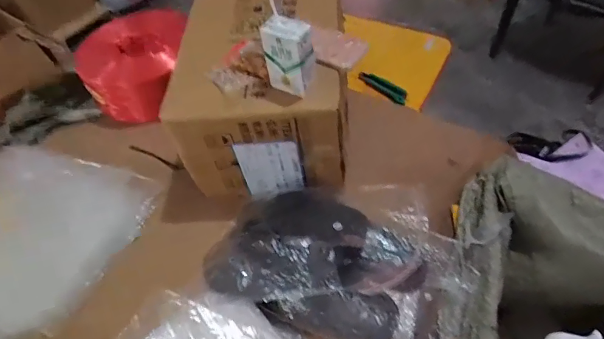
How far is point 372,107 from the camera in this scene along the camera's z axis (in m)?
0.969

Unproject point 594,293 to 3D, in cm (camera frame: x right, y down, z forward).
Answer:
(45.9, 19.4, 63.8)

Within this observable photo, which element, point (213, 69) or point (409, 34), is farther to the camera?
point (409, 34)

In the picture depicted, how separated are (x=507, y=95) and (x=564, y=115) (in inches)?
10.56

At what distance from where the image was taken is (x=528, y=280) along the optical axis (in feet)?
2.328

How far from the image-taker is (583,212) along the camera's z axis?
0.677m

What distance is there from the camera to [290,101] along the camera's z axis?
66.5 cm

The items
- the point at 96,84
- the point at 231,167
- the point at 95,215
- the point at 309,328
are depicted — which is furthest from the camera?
the point at 96,84

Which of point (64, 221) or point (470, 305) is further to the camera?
point (64, 221)

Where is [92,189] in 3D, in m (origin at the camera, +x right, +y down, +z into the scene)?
(-0.406, 0.039, 0.862)

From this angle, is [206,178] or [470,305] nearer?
[470,305]

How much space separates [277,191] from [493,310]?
427mm

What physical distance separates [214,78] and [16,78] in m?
1.524

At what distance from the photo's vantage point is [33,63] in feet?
5.899

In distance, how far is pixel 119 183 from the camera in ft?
2.838

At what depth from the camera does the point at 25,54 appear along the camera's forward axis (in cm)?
178.9

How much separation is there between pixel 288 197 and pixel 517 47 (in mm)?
1355

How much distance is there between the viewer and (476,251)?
2.250ft

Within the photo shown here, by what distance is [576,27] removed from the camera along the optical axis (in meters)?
1.385

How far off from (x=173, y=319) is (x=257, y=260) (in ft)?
0.536

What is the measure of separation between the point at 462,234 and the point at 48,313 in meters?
0.697

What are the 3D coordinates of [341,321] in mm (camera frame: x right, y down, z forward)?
(60, 229, 636)

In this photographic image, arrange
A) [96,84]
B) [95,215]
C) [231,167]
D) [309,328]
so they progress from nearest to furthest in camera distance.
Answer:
1. [309,328]
2. [231,167]
3. [95,215]
4. [96,84]
